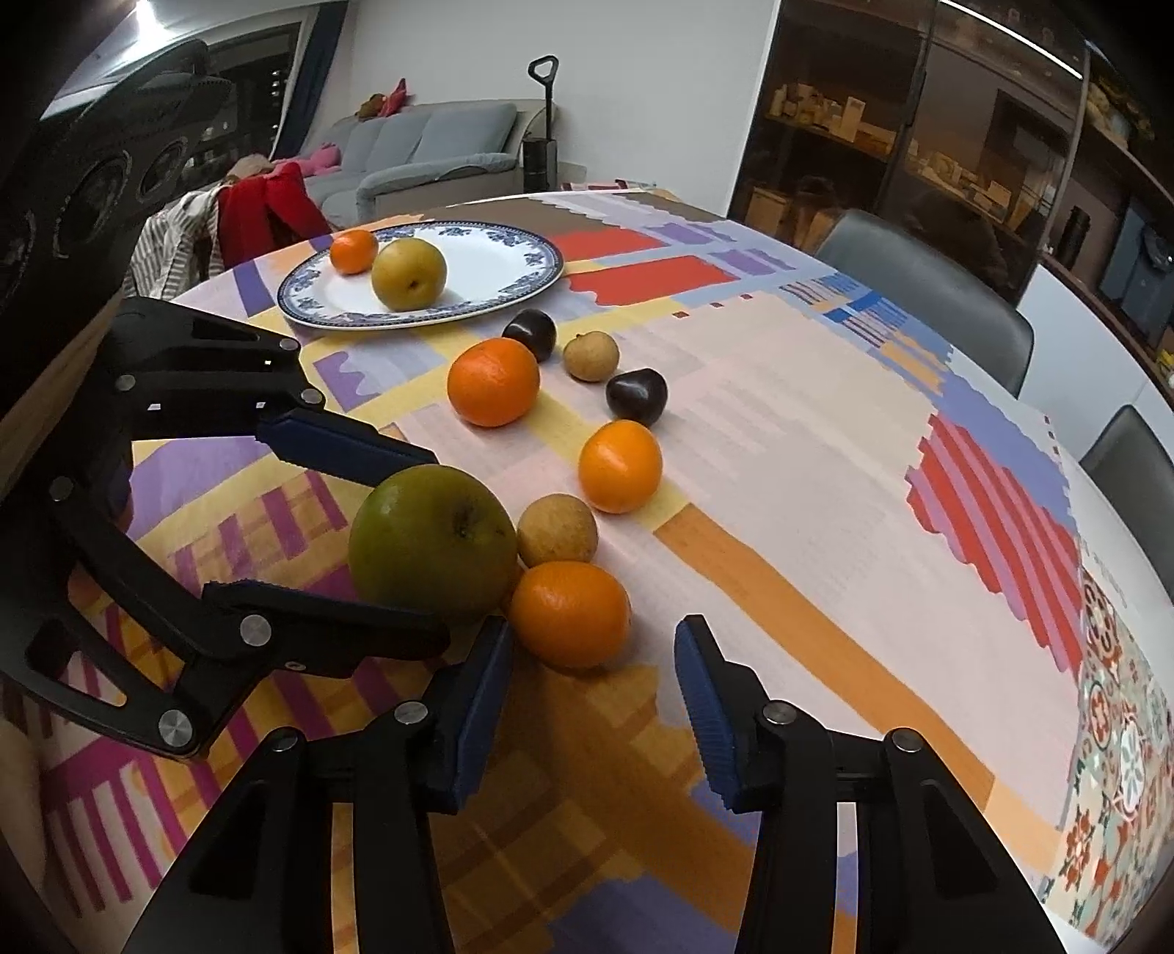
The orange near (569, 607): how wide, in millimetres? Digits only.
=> 34
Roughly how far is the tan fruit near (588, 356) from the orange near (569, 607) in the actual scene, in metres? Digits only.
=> 0.137
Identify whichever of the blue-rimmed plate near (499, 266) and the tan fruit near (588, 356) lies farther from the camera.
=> blue-rimmed plate
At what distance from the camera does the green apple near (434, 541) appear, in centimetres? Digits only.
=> 10.6
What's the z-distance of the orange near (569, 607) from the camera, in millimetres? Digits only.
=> 117
